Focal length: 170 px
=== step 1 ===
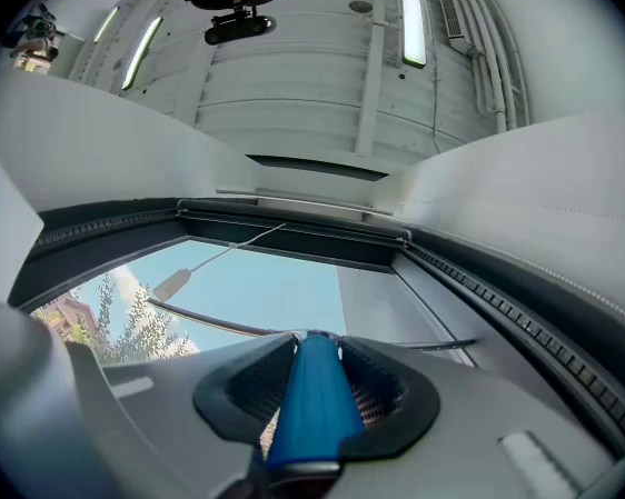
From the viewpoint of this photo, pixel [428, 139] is 46.0 in away.
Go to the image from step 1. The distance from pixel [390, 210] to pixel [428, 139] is 45.9 in.
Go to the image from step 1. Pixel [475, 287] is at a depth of 6.6 in.
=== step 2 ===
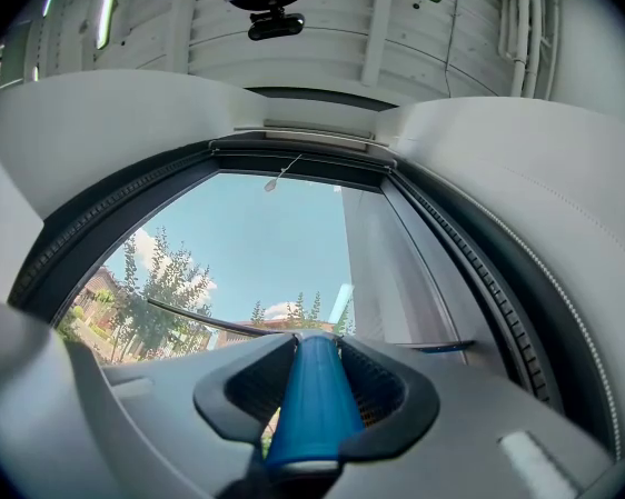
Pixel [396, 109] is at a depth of 24.7 in.
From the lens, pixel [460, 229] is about 8.9 in away.
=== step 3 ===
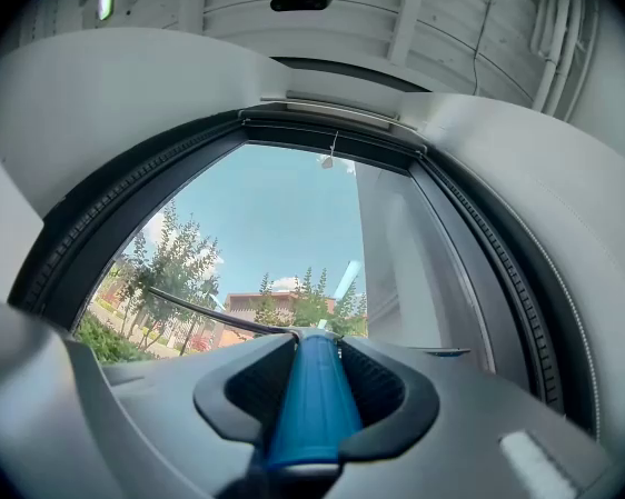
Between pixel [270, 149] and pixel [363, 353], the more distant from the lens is pixel [270, 149].
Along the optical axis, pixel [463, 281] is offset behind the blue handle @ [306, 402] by 8.2 in.
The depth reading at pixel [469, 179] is 12.3 in.
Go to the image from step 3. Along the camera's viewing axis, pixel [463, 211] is 11.4 in out.
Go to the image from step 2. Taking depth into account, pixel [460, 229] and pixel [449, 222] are 0.9 in apart.
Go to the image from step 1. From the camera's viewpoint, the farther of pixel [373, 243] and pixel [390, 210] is pixel [390, 210].
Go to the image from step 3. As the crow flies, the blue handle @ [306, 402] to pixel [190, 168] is 19.2 in.
